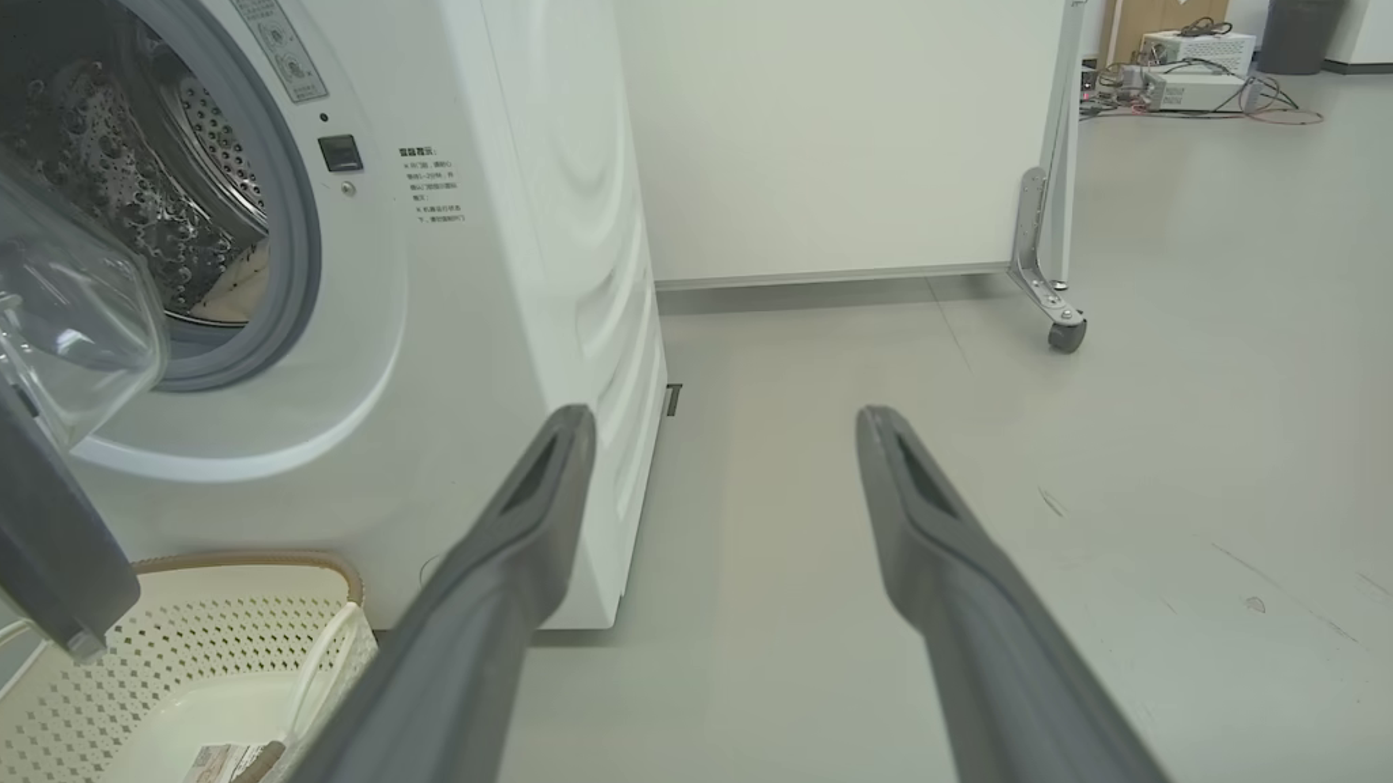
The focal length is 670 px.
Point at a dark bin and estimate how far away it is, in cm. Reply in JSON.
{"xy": [1306, 10], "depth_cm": 224.2}
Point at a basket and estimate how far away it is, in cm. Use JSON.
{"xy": [129, 751], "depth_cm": 57.9}
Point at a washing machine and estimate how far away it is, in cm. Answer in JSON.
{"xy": [292, 64], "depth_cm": 37.9}
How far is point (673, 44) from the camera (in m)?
0.920
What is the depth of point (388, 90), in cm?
36.9
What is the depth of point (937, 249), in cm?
108.3
